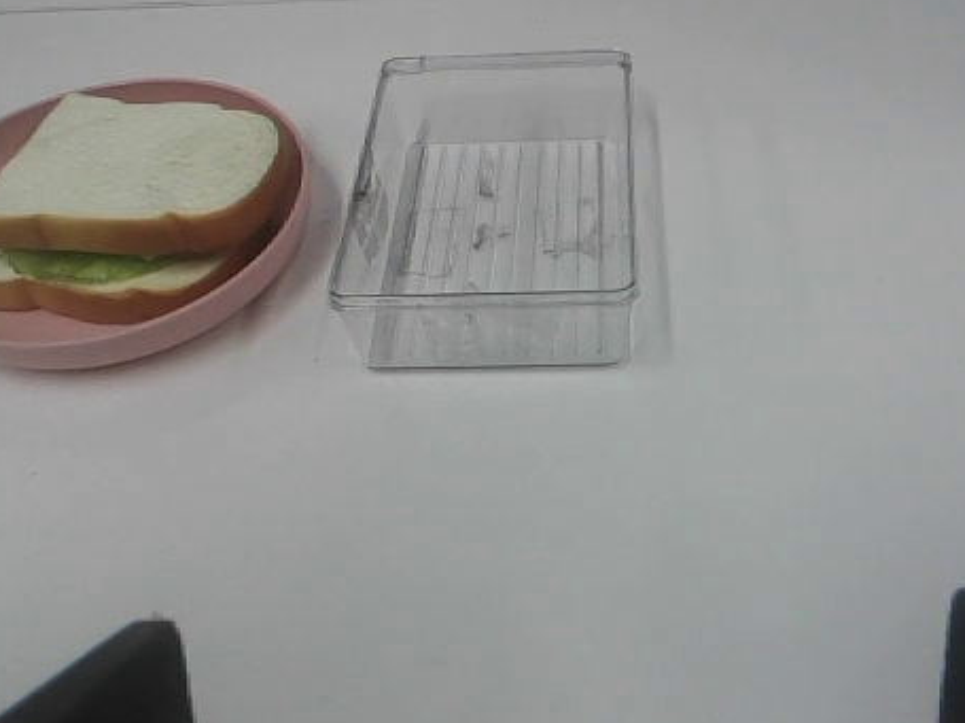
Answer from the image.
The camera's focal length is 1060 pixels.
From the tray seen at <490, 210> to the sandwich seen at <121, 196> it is 17.7 cm.
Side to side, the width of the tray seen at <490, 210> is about 14.7 cm.
